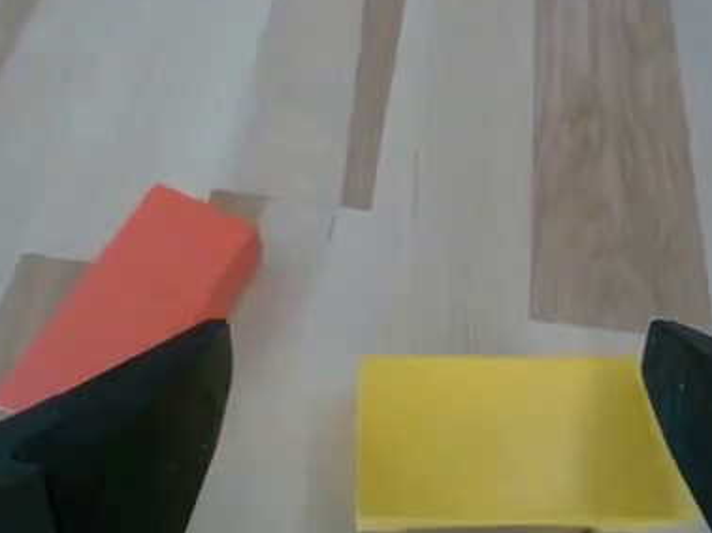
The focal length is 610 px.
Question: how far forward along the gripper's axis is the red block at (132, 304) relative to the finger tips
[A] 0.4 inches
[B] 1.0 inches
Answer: B

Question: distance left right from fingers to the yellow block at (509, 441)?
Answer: 0.5 inches right.

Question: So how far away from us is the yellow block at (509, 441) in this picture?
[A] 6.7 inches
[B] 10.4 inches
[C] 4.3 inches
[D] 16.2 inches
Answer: C

